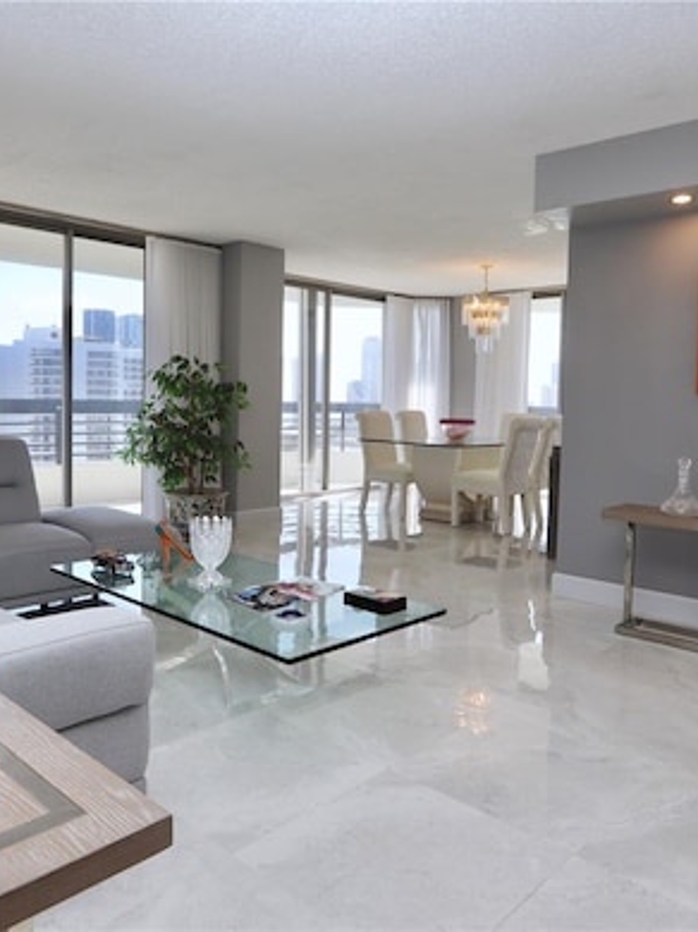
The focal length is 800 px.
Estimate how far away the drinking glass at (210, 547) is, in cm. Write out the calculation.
Edge pixels: (210, 515), (210, 589)
Actual size ≈ 29.6 cm
Size in pixels = 589 - 515 = 74 px
Depth = focal length * actual size / size in pixels = 800 * 29.6 / 74 = 320.0 cm
